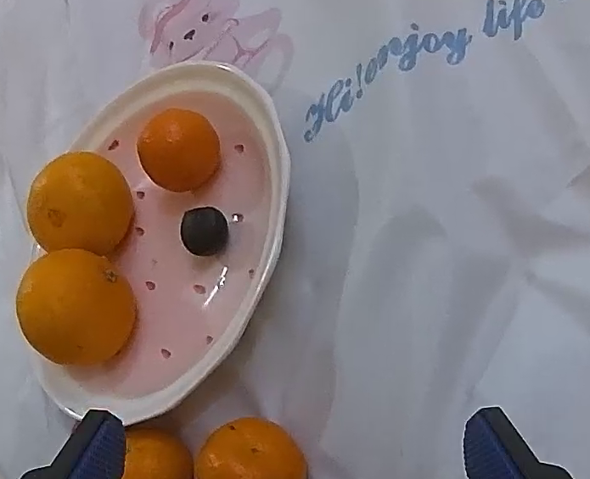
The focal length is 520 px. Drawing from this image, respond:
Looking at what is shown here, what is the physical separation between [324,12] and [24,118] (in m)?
0.265

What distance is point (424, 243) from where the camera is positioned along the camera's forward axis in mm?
187

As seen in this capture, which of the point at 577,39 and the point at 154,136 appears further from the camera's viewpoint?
the point at 154,136

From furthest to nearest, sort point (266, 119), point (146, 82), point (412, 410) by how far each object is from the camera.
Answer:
1. point (146, 82)
2. point (266, 119)
3. point (412, 410)

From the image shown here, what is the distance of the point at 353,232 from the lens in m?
0.209

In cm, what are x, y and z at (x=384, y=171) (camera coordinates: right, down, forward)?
(3.5, -2.7, 20.5)

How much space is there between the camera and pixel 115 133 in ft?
1.021

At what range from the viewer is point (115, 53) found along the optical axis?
13.79 inches

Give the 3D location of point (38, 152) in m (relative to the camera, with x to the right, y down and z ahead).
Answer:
(-0.191, -0.068, 0.355)

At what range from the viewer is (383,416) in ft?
0.593

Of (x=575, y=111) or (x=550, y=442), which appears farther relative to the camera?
(x=575, y=111)

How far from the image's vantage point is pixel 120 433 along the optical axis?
110mm

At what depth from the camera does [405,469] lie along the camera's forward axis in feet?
0.557

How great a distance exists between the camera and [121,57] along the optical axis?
0.347 meters

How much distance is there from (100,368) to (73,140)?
0.149 metres

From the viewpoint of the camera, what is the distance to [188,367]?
234mm

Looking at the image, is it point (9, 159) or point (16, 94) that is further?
point (16, 94)

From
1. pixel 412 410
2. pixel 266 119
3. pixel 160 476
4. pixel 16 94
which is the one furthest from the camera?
pixel 16 94

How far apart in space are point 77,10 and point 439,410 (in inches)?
14.80

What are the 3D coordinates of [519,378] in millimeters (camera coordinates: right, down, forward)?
(78, 47, 164)

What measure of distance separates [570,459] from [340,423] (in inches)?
3.43

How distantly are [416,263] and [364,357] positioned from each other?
4.0 cm

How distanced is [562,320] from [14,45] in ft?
1.648
